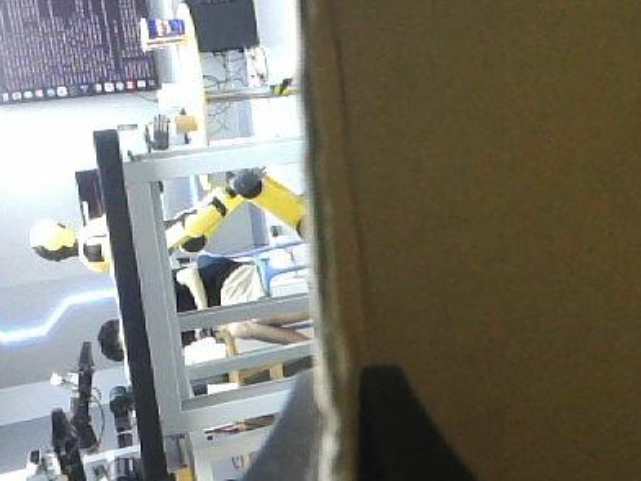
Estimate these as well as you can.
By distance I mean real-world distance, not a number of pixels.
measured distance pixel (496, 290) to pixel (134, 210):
1.40 metres
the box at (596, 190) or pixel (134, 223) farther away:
pixel (134, 223)
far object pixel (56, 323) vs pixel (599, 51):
pixel (56, 323)
